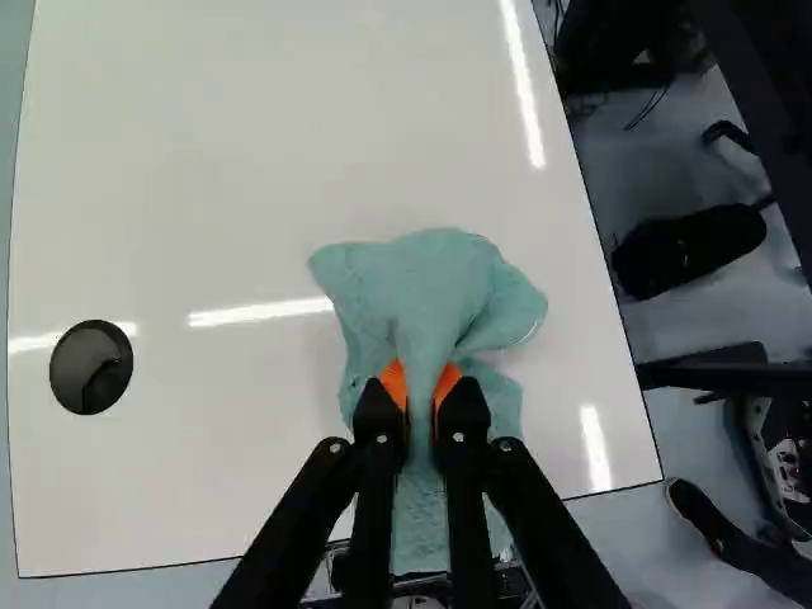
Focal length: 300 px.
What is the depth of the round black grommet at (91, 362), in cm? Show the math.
True span ≈ 9.0 cm
Edge pixels: (91, 320), (91, 414)
Span in pixels = 414 − 320 = 94 px
Depth = focal length × true span ÷ span in pixels = 300 × 9.0 ÷ 94 = 28.7 cm
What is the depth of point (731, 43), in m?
0.478
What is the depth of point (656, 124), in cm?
116.3
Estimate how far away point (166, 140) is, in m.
0.311
